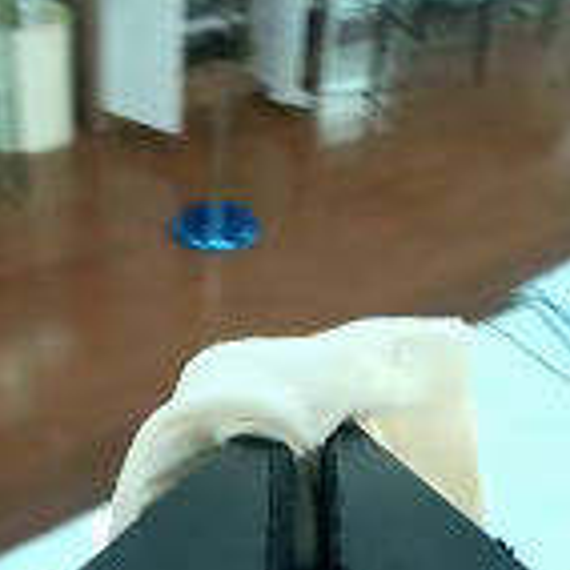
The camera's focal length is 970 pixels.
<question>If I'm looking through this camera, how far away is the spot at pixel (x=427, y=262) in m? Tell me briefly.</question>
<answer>Maybe 2.55 m.</answer>
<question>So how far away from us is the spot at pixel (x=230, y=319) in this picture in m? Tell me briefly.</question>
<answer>2.30 m from the camera.</answer>
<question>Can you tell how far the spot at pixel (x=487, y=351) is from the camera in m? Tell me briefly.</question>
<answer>1.13 m or so.</answer>
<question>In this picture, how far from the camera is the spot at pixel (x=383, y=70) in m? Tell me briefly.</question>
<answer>About 3.58 m from the camera.</answer>
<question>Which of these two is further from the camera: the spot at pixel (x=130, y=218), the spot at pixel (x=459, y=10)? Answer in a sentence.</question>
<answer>The more distant is the spot at pixel (x=459, y=10).</answer>
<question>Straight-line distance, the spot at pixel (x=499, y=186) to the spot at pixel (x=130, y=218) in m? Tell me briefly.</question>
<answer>1.12 m</answer>
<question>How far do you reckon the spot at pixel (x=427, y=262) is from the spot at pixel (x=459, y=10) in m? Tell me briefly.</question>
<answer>1.83 m</answer>
